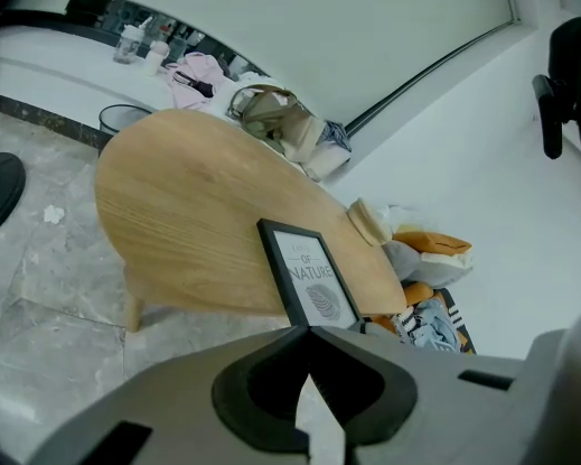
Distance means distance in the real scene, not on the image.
(1) Find the distance between pixel (262, 240) and pixel (367, 224). Tell me briefly.
Solution: Best guess: 50.7 cm.
(2) Could you check if pixel (316, 173) is closer to the camera than 67 cm? Write 1 for yes and 0 for no.
Solution: 0
(3) Camera-to-pixel (279, 105) range? Answer in a sentence.
Solution: The depth is 61.6 cm.
(4) Can you measure pixel (184, 208) to pixel (316, 173)? Tell me briefly.
Solution: 77.1 cm or so.
